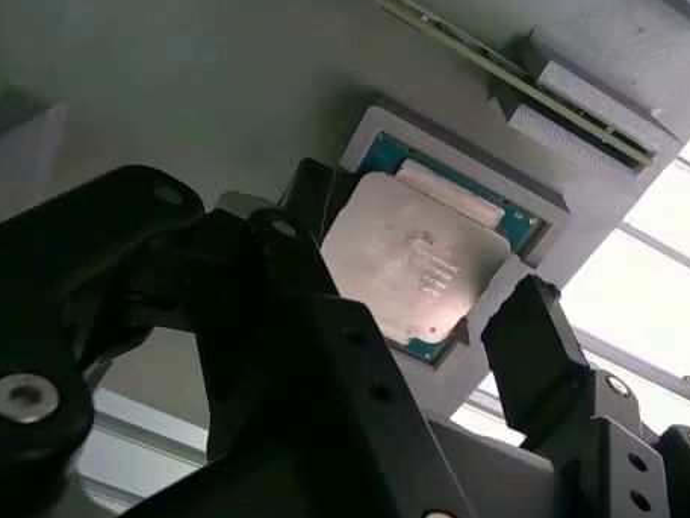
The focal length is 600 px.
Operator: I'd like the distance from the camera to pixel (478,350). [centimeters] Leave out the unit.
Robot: 18
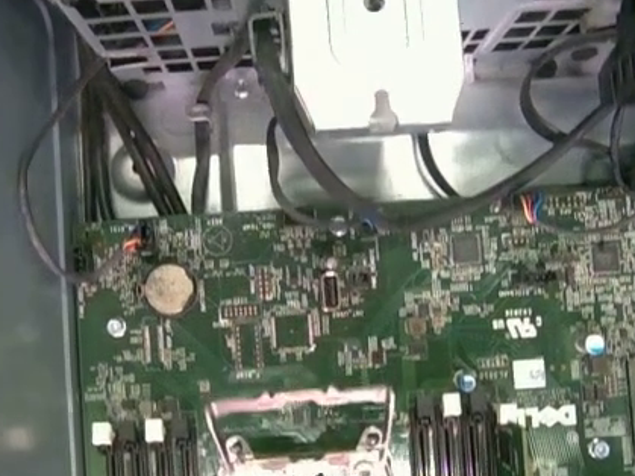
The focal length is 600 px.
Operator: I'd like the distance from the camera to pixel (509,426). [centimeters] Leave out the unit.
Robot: 23
